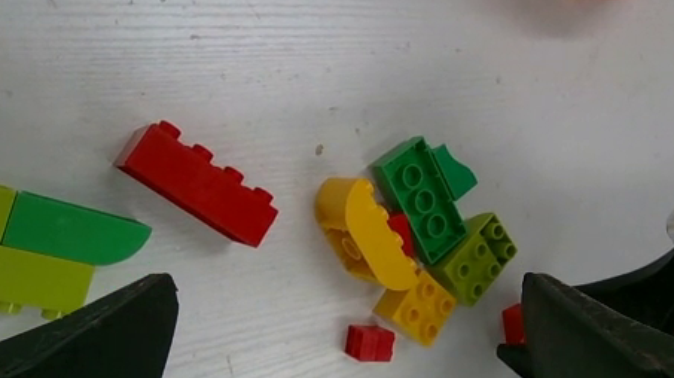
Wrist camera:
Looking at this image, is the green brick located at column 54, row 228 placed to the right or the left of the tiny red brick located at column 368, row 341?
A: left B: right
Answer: A
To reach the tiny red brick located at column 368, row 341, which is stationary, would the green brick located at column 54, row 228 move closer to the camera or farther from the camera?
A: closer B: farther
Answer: B
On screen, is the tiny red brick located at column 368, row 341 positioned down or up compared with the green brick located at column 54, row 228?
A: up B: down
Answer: B
